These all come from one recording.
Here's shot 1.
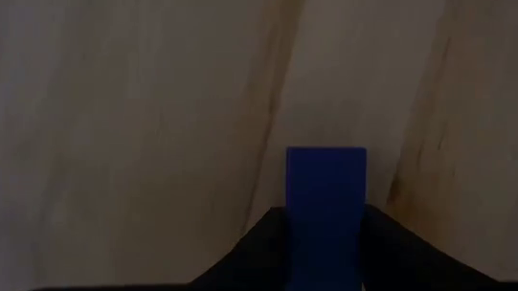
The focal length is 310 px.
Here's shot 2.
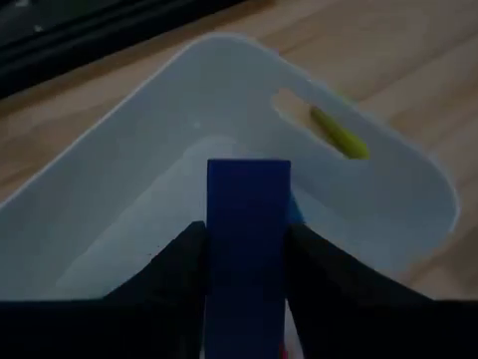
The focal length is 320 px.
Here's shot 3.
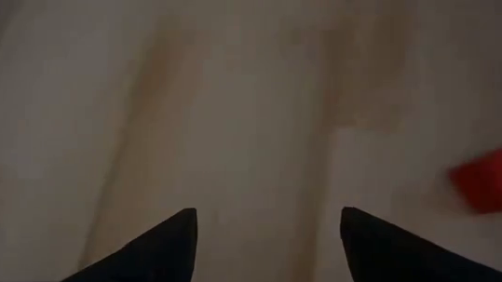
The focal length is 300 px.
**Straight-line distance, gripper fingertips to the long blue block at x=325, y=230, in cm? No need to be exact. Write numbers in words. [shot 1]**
two centimetres

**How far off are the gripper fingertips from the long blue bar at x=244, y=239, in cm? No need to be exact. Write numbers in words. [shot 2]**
two centimetres

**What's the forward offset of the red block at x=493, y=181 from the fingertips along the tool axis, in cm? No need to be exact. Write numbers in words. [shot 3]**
five centimetres

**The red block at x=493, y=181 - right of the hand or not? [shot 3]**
yes

